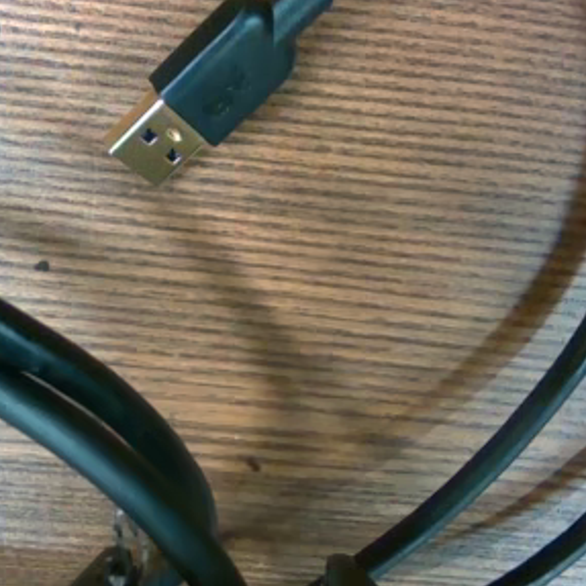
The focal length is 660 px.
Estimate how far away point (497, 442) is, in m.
0.127
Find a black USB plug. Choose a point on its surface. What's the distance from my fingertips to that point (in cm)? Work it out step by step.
Where the fingertips would meet: pixel (229, 585), depth ≈ 9.5 cm
Black USB plug: pixel (227, 66), depth ≈ 10.1 cm
Forward = object depth - fingertip depth = 10.1 - 9.5 = 0.6 cm
Right of the fingertips ≈ 0.0 cm
Down from the fingertips ≈ -7.7 cm
Total distance = sqrt(forward^2 + right^2 + down^2) = sqrt(0.6^2 + 0.0^2 + (-7.7)^2) = 7.7 cm
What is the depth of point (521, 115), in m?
0.116
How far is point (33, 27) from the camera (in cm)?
10.9
